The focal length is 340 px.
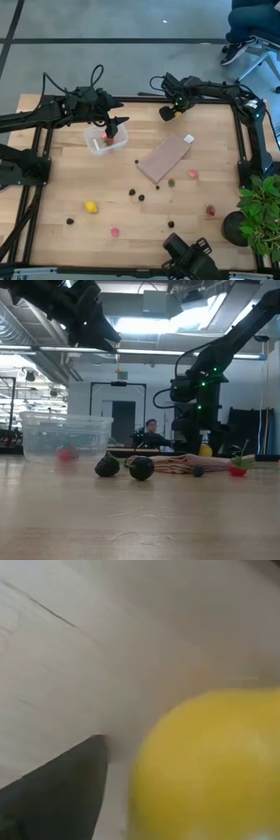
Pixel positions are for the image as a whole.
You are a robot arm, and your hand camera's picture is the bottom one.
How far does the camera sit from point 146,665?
0.355ft

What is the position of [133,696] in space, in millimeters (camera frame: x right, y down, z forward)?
(-2, -1, 111)

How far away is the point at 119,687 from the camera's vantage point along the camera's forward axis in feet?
0.363

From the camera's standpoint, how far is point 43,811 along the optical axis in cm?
6.6

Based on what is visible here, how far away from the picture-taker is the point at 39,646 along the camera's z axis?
110 millimetres

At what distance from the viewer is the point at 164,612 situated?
10.4cm

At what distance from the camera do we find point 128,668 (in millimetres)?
109

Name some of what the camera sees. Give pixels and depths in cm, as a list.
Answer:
- yellow lemon (222, 778): 8.8 cm

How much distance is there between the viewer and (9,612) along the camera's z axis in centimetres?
10.8

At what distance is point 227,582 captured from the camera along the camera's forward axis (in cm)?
10.0

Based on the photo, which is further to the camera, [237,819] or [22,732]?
[22,732]

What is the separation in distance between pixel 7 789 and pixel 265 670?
80 millimetres

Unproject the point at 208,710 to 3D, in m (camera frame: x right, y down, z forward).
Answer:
(0.019, 0.003, 0.095)

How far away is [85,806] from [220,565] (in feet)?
0.256

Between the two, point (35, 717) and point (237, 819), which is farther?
point (35, 717)

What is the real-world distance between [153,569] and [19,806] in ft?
0.244

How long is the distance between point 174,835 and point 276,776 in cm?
3.1
